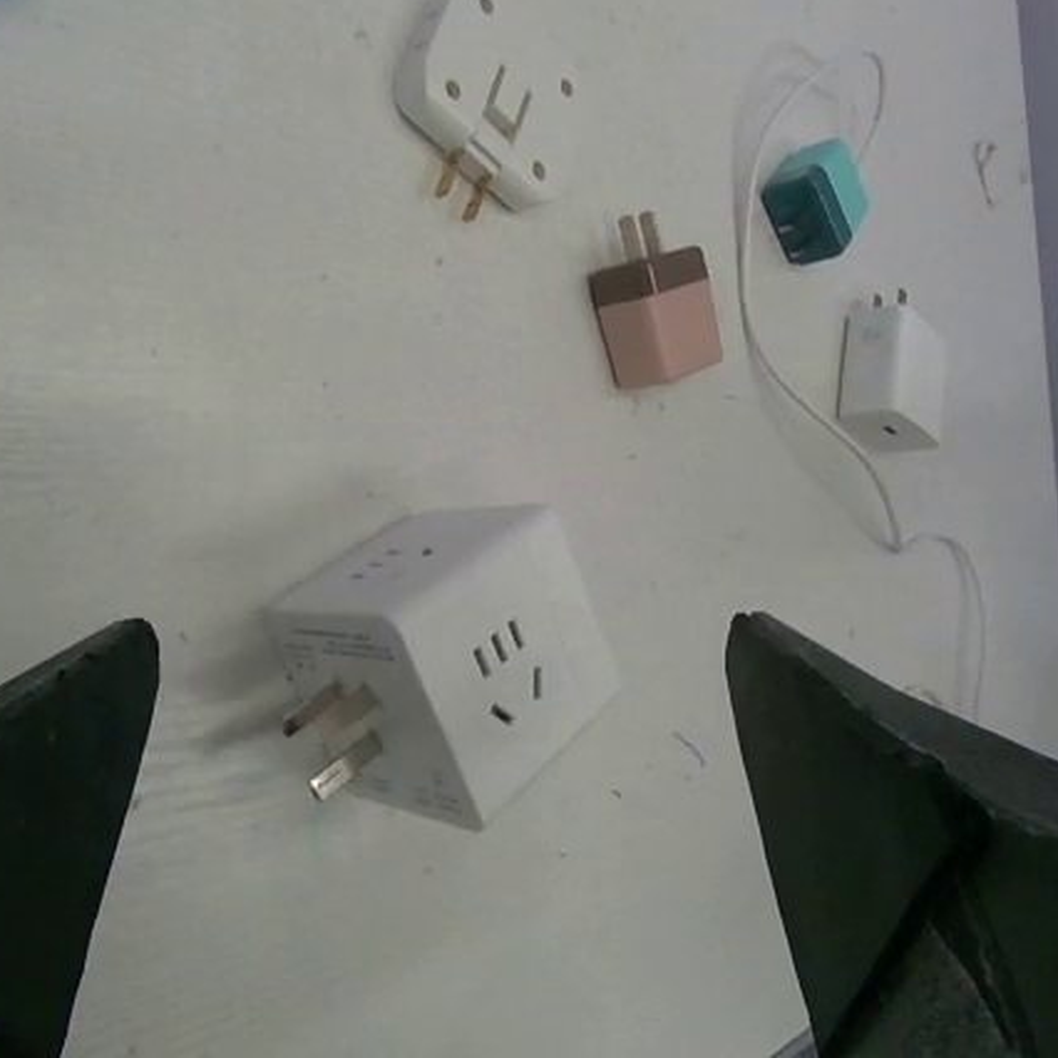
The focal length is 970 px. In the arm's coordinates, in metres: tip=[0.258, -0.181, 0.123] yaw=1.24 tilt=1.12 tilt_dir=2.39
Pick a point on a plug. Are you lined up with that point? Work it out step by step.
Plug: pixel (892, 361)
Where the gripper would land if it went straight down: (148, 612)
Error right in the picture: about 0.341 m
Error up in the picture: about 0.114 m
Picture right, in the arm's axes = (cos(yaw), sin(yaw)) = (cos(1.24), sin(1.24)) = (0.325, 0.946)
Picture up, in the arm's axes = (-sin(yaw), cos(yaw)) = (-0.946, 0.325)
Move = error right * picture right + error up * picture up = 0.341 * (0.325, 0.946) + 0.114 * (-0.946, 0.325) = (0.003, 0.360) m
Goal = tip + move = (0.258, -0.181) + (0.003, 0.360) = (0.261, 0.179) m
Distance to move = sqrt(0.003^2 + 0.360^2) = 0.360 m
Lined up (within 0.02 m)? 0.360 >= 0.02, so no
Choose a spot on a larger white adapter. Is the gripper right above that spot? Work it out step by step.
Larger white adapter: pixel (445, 654)
Where the gripper would land if it went straight down: (148, 612)
Error right in the picture: about 0.046 m
Error up in the picture: about -0.008 m
Picture right, in the arm's axes = (cos(yaw), sin(yaw)) = (cos(1.24), sin(1.24)) = (0.325, 0.946)
Picture up, in the arm's axes = (-sin(yaw), cos(yaw)) = (-0.946, 0.325)
Move = error right * picture right + error up * picture up = 0.046 * (0.325, 0.946) + (-0.008) * (-0.946, 0.325) = (0.023, 0.041) m
Goal = tip + move = (0.258, -0.181) + (0.023, 0.041) = (0.281, -0.140) m
Distance to move = sqrt(0.023^2 + 0.041^2) = 0.047 m
Lined up (within 0.02 m)? 0.047 >= 0.02, so no
